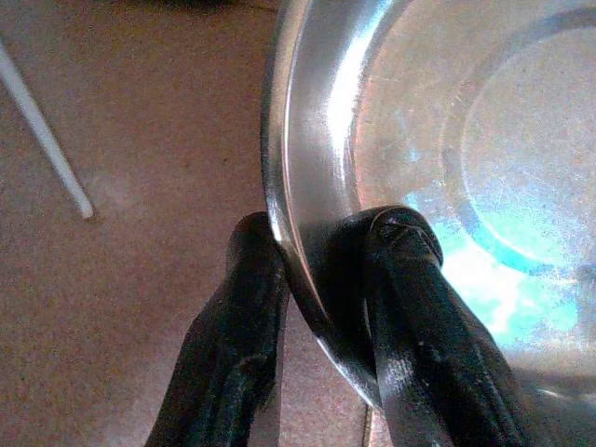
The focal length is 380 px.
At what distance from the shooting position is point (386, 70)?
11.2cm

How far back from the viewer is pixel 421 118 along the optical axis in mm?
115

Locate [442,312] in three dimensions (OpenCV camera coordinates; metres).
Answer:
(0.024, 0.016, 0.065)

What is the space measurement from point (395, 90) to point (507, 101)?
3.4 centimetres

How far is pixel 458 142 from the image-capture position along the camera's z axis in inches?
4.57

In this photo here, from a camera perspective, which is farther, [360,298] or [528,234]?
[528,234]

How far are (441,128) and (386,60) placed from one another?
1.06 inches

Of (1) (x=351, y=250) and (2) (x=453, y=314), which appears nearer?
(2) (x=453, y=314)

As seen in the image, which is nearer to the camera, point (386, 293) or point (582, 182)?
point (386, 293)

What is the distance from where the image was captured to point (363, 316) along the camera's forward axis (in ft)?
0.30

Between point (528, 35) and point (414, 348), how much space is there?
0.10m

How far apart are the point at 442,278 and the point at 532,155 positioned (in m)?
0.07

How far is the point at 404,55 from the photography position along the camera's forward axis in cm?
11.1

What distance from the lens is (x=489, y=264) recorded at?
116mm

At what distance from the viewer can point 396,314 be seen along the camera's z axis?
68 mm

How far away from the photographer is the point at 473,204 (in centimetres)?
11.6

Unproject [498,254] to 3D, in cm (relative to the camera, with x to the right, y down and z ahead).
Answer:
(6.1, 1.0, 11.6)

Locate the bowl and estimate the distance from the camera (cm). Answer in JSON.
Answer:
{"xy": [484, 140], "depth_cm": 11.5}
